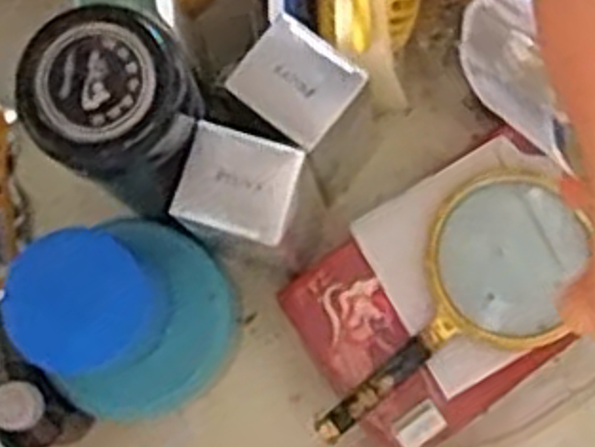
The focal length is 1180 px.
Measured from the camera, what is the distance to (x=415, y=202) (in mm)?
613

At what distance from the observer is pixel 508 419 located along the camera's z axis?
0.635 meters

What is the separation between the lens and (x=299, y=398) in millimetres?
632

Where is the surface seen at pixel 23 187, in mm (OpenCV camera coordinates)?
(-151, -21, 662)

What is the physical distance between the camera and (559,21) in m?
0.242

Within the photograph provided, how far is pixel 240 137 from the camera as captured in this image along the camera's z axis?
50.2 centimetres

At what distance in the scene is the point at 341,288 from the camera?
2.022 feet

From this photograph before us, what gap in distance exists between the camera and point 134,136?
1.537ft

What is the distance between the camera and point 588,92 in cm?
24.1

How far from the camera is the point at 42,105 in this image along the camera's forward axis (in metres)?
0.467

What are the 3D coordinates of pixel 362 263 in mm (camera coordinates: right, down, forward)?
(34, 20, 617)

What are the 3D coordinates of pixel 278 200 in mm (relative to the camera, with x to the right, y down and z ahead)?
(-8, -10, 502)
